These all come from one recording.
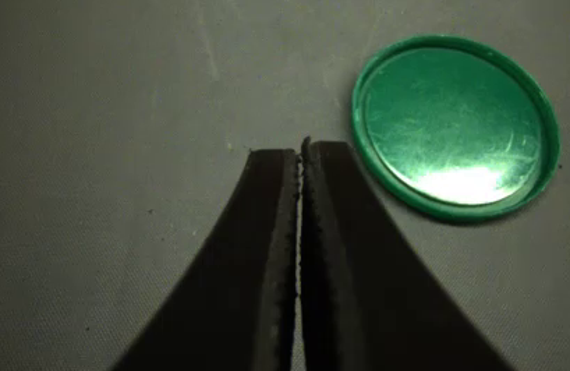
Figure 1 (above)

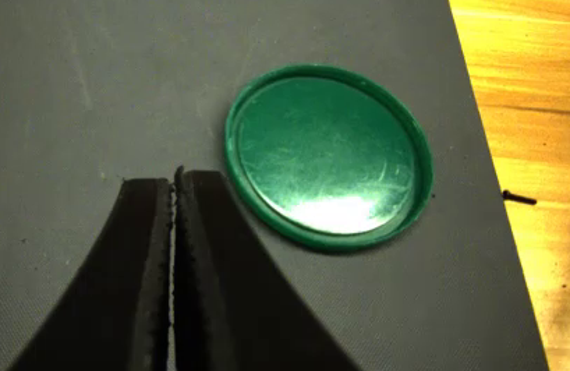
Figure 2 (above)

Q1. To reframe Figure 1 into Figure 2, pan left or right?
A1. right

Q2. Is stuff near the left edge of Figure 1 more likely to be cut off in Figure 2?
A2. yes

